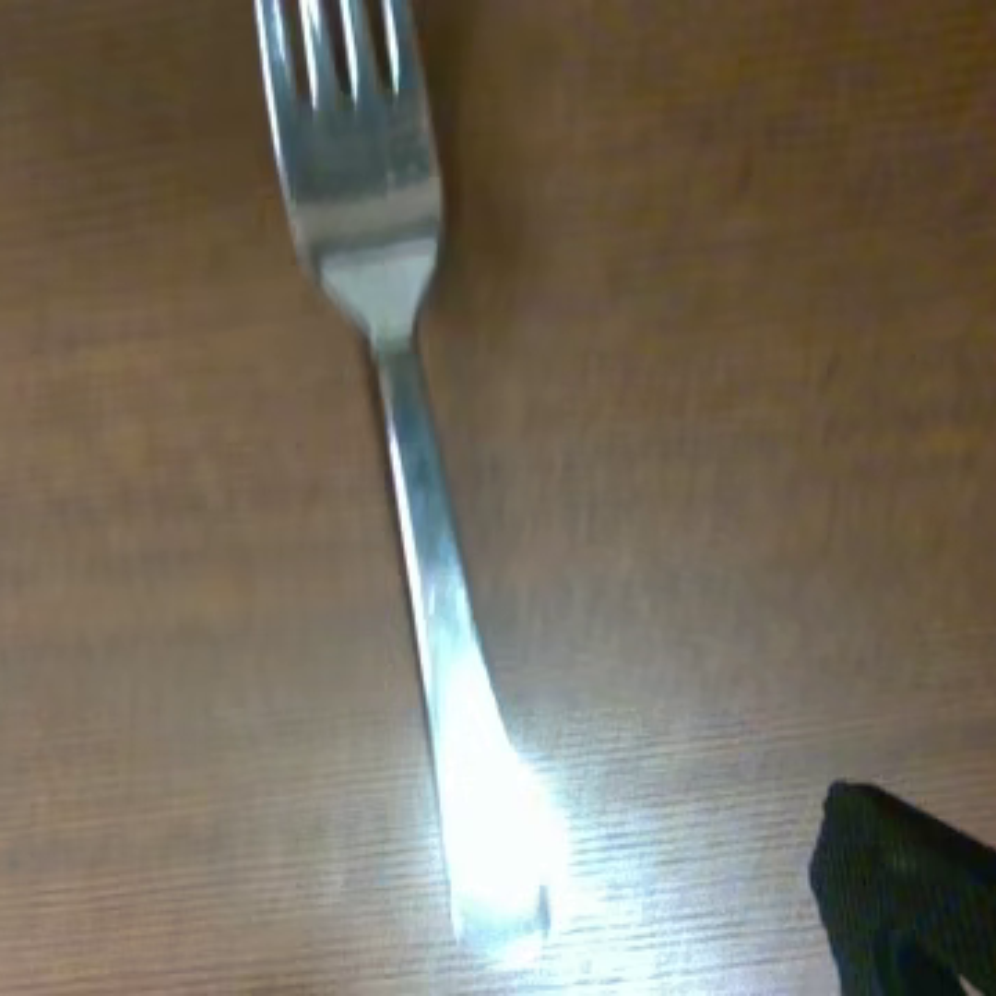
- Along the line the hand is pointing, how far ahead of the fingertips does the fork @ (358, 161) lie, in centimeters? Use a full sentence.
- Ignoring sideways offset, the fork @ (358, 161) is ahead of the fingertips along the tool axis by 8.2 centimeters.
